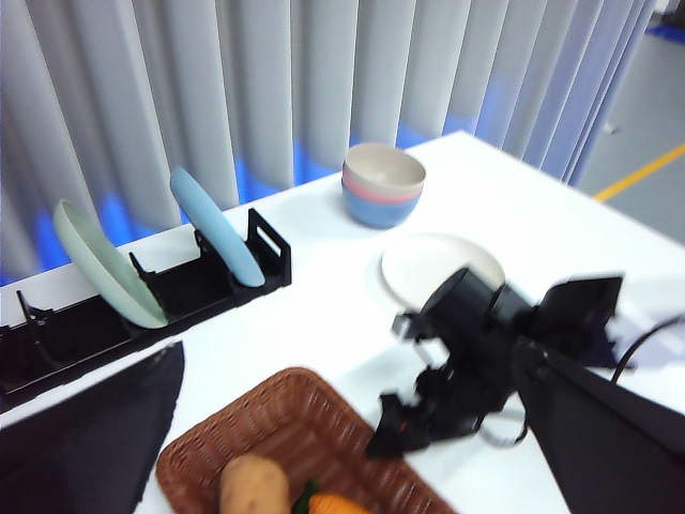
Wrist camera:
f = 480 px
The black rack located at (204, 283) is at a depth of 74.7 cm.
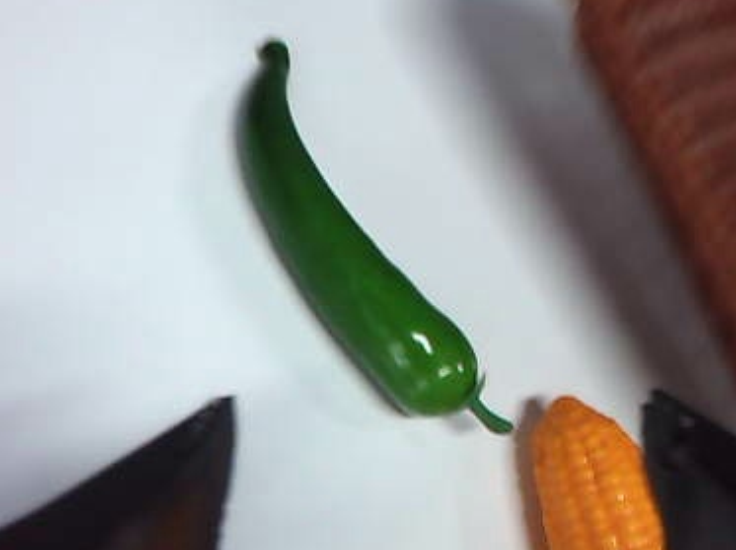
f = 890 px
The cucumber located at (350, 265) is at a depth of 30.8 cm.
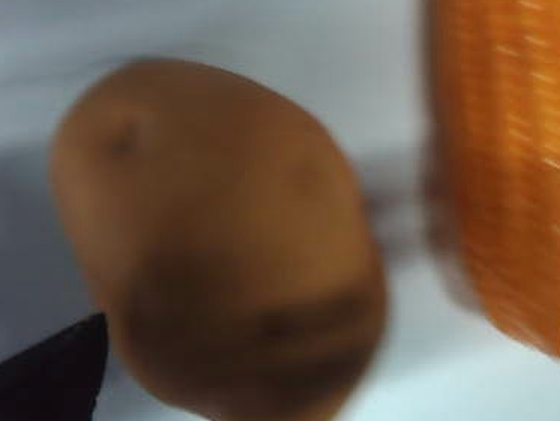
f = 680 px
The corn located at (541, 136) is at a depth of 17.3 cm.
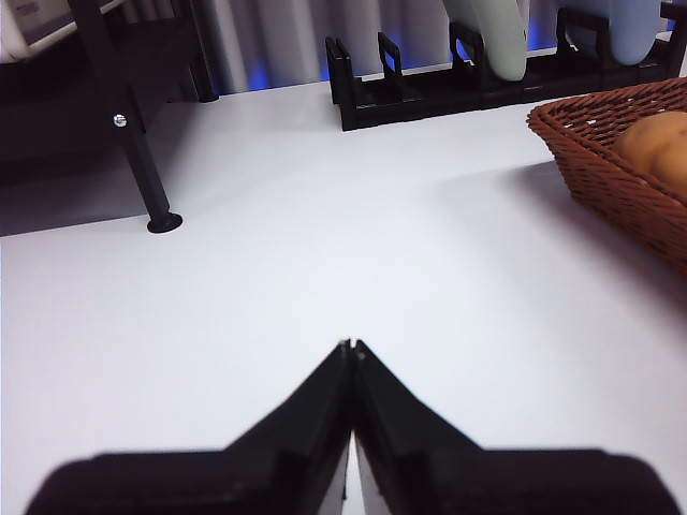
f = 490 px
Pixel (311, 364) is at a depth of 27.4 cm.
